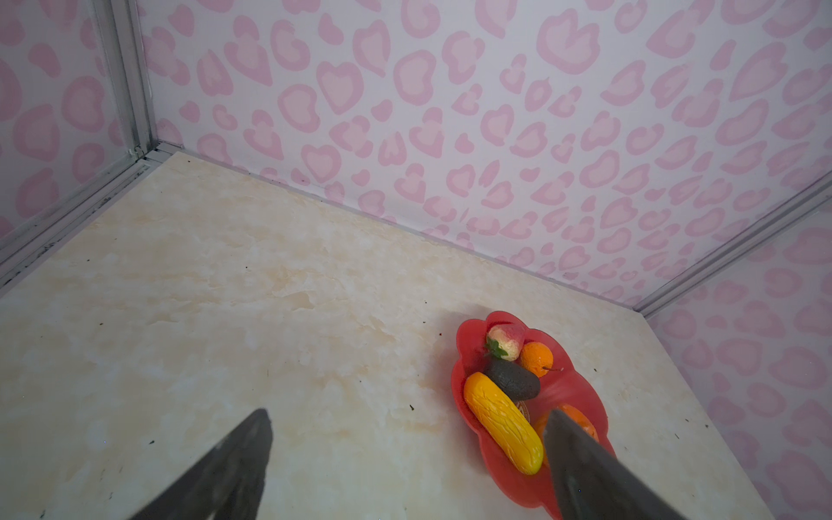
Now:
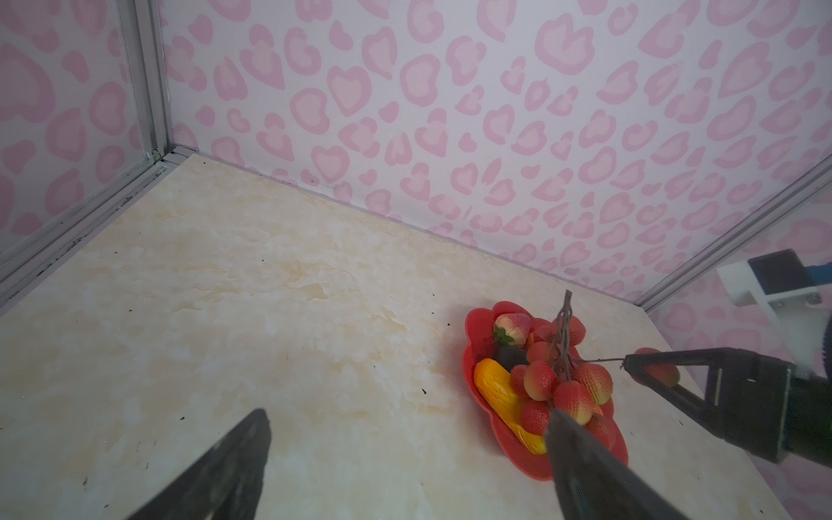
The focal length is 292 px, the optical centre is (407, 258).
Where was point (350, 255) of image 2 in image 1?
[340, 260]
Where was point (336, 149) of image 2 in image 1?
[327, 148]
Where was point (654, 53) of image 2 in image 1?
[663, 52]
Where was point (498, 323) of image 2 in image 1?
[491, 334]
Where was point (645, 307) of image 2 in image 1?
[644, 313]
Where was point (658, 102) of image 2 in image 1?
[665, 105]
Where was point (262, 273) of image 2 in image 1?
[245, 281]
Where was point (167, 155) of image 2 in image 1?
[150, 152]
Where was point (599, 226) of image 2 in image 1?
[599, 231]
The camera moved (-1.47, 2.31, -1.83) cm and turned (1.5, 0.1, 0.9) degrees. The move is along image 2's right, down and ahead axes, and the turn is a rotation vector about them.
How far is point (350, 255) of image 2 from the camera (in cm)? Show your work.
Same point in image 1: (340, 260)
Lens distortion: small
Corrected for the turn = (340, 260) rotated by (-1.5, -0.1, -0.9) degrees = (340, 269)
Shift in y = 269 − 255 = 14 px
Pixels from centre = 269 − 258 = 11 px
Depth = (focal length × move down − pixels from centre × move ahead) ÷ shift = (292 × 2.31 − 11 × (-1.83)) ÷ 14 = (674.52 − (-20.13)) ÷ 14 = 694.65 ÷ 14 = 49.6 cm
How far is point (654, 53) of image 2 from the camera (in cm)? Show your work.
Same point in image 1: (663, 52)
Lens distortion: small, but non-square pixels can throw off triangulation
Estimated depth ≈ 46.8 cm
